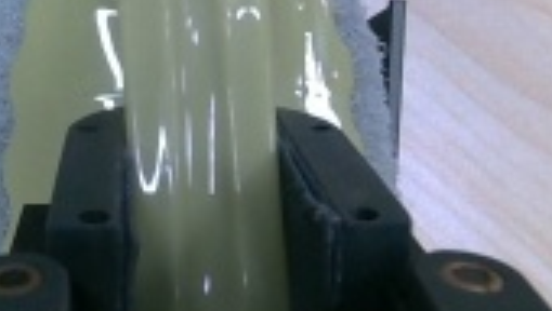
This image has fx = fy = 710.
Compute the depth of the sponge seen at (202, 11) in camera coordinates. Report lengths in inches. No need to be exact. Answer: That's 4 in.
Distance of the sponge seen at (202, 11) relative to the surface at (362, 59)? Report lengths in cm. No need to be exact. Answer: Estimated: 6 cm.
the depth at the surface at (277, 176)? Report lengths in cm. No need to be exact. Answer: 9 cm.
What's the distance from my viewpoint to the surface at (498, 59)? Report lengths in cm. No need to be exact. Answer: Depth: 21 cm.
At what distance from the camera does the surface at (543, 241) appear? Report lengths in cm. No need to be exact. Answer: The depth is 21 cm.
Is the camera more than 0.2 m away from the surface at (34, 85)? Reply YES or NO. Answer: NO
